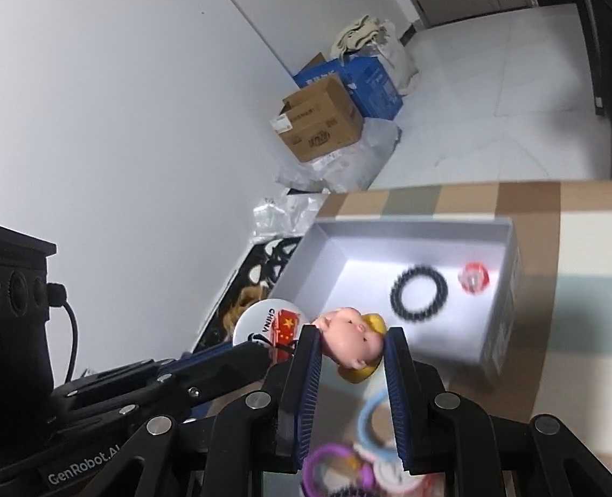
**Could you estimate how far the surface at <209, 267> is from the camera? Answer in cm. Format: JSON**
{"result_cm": 110.9}

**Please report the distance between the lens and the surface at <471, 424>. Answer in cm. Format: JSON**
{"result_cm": 6.0}

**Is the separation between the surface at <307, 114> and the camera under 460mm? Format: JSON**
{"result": false}

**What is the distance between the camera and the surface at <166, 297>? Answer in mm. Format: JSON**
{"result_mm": 1007}

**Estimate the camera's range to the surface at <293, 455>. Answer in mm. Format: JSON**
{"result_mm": 63}

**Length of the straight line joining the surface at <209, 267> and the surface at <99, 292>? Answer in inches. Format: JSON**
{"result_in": 15.4}

